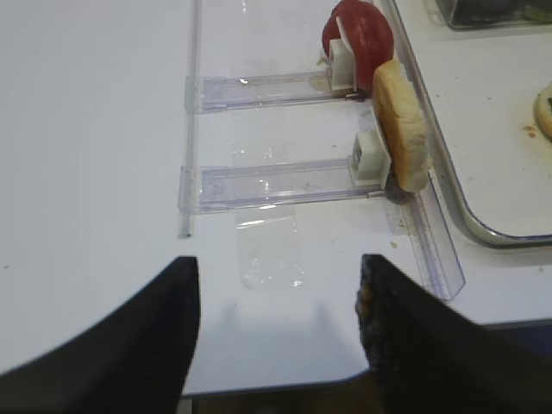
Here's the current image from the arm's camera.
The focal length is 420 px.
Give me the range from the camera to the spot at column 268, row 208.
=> 31.6 centimeters.
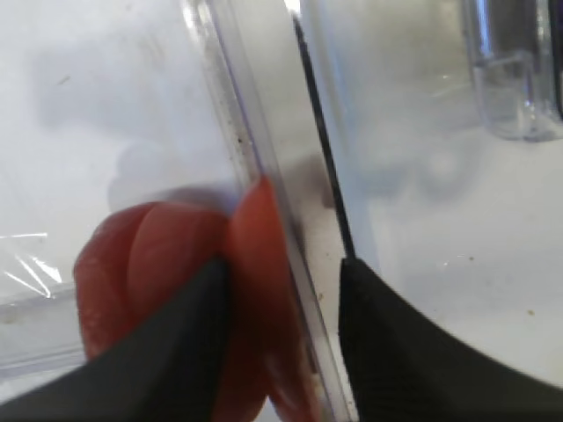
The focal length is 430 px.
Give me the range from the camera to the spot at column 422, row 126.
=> 14.7 centimeters.
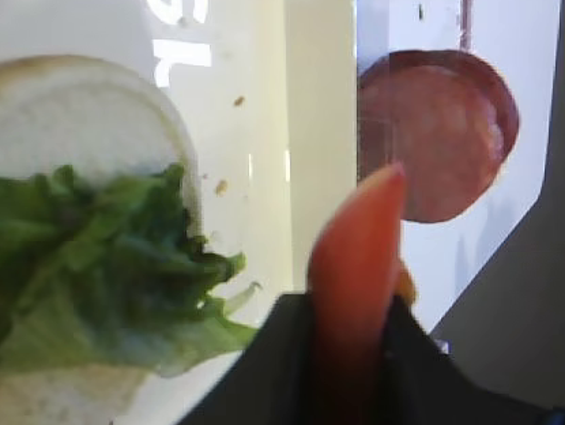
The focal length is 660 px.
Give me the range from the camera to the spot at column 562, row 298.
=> 109.0 centimeters.
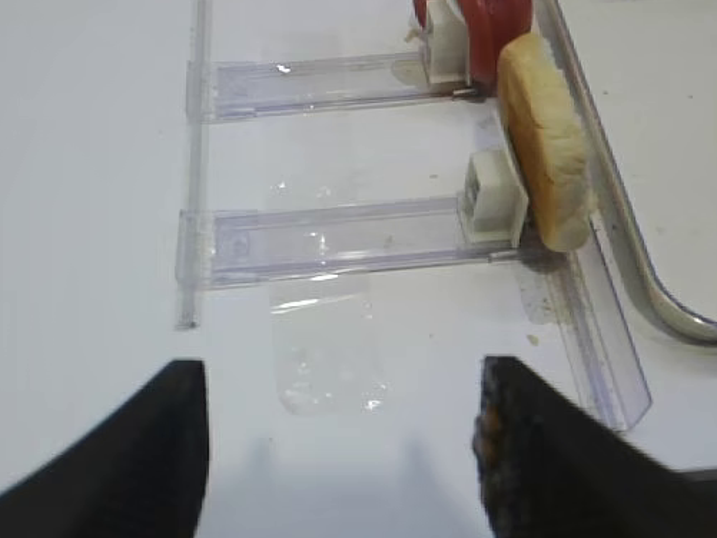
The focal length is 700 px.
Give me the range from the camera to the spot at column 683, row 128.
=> 35.6 centimeters.
